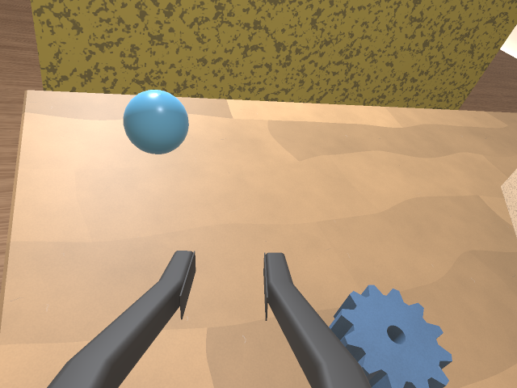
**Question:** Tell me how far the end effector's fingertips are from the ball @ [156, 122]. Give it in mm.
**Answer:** 102

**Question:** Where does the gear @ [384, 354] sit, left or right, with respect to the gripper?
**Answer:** right

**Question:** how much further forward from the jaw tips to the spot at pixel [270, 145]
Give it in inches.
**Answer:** 5.4

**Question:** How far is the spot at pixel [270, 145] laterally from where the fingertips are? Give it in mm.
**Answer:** 26 to the right

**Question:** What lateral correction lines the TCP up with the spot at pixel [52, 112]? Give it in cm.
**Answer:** 13.2 to the left

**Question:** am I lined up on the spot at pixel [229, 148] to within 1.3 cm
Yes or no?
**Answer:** no

